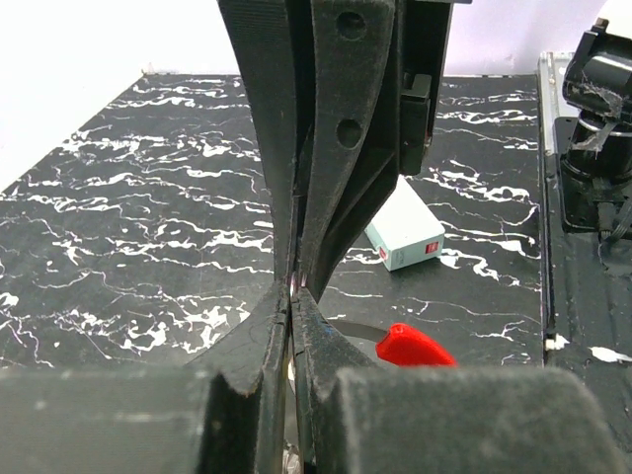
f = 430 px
distance the surface at (463, 236) to the surface at (12, 146) = 25.6 inches
distance the surface at (262, 54) to the surface at (393, 450) = 4.7 inches
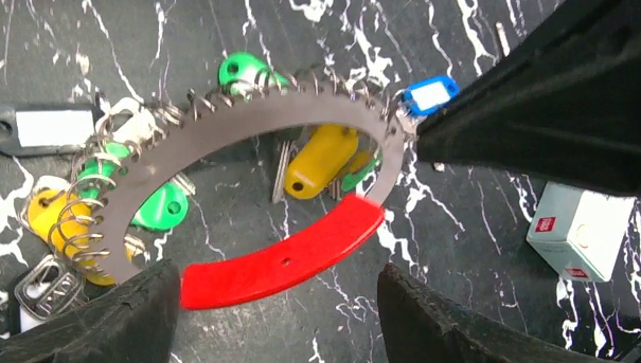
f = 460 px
distance the surface at (563, 70) to the surface at (638, 227) = 14.2 inches
distance the surface at (557, 359) to the surface at (340, 67) = 9.0 inches
